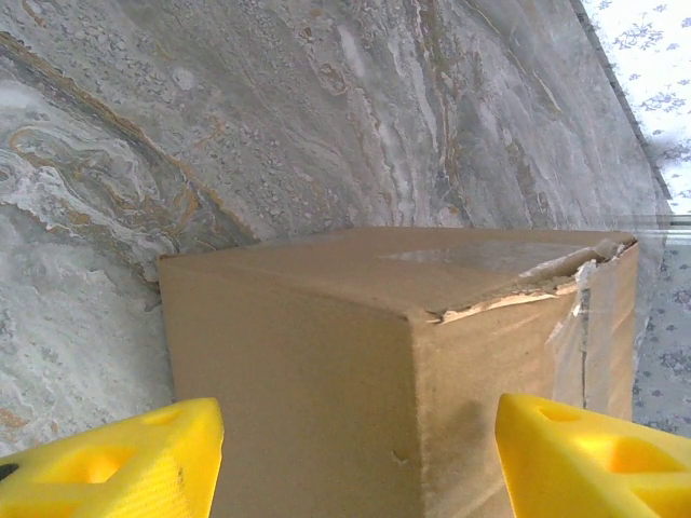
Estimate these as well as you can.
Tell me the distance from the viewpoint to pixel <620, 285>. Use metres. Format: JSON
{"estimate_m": 0.14}

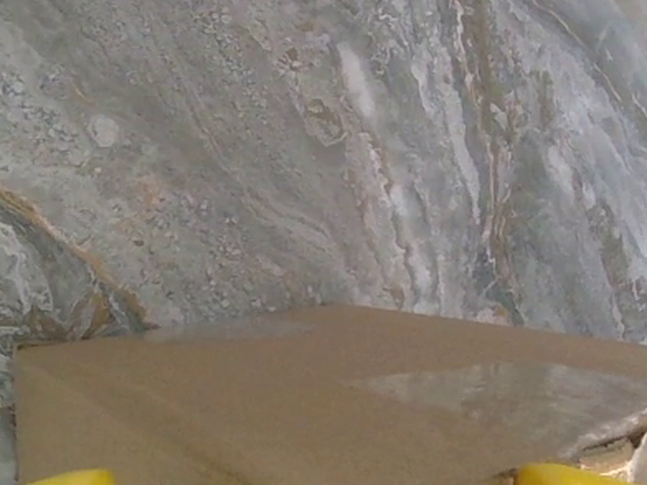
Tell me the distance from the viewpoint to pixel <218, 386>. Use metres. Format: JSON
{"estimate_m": 0.15}

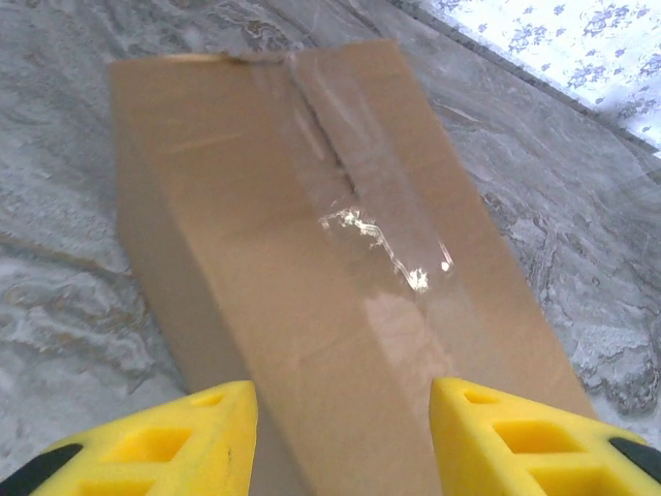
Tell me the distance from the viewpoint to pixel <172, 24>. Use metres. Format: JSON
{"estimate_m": 0.34}

